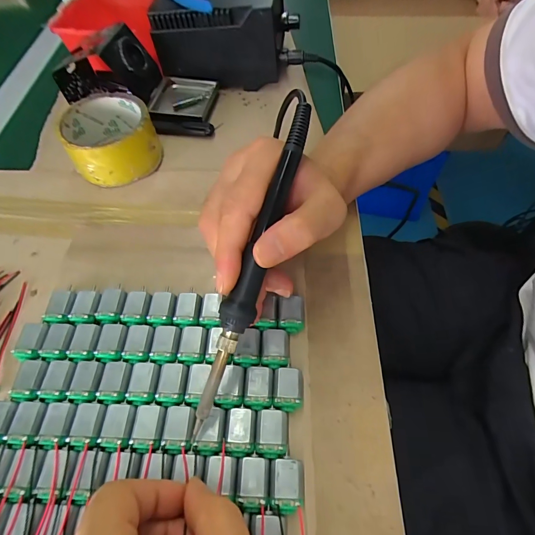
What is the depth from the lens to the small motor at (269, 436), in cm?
21.5
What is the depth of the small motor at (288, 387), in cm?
23.0
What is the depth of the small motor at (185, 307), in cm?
26.0
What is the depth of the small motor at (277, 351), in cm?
24.5
